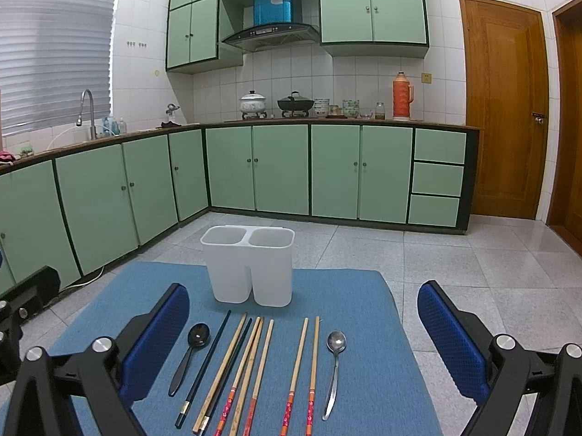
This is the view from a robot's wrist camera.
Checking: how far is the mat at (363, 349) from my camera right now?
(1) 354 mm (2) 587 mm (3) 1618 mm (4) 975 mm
1
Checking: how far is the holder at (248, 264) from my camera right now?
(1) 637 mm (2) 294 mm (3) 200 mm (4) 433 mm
4
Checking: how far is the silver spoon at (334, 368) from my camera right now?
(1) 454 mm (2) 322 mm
2
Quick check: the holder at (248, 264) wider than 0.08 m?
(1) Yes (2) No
1
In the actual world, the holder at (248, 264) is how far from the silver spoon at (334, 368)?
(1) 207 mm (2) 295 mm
1
